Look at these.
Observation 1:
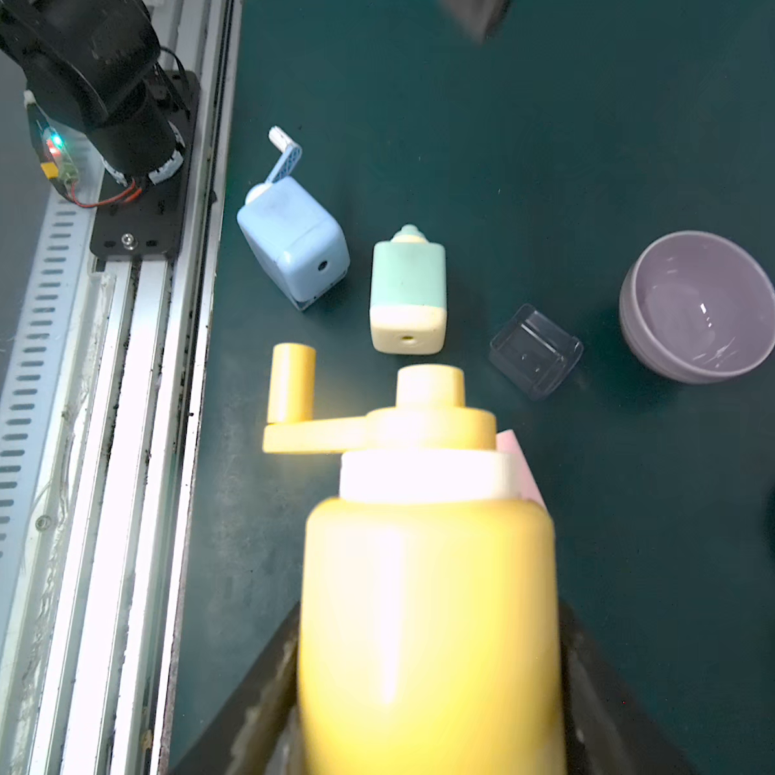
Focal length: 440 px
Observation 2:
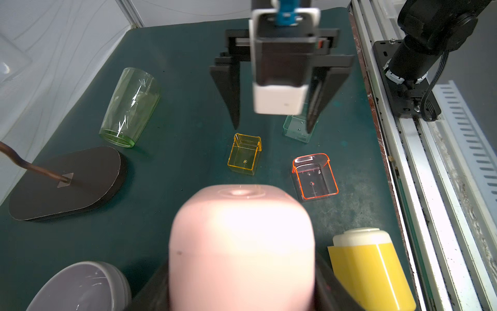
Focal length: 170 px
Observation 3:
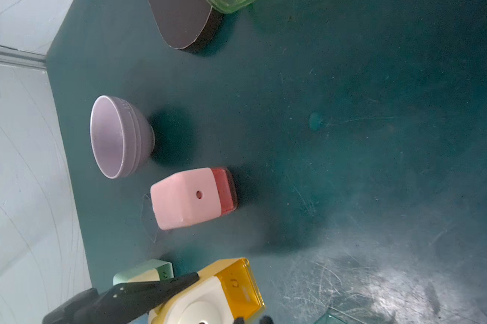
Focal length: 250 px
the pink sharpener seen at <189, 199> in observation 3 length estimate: 0.10 m
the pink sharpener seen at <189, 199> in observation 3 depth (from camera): 0.25 m
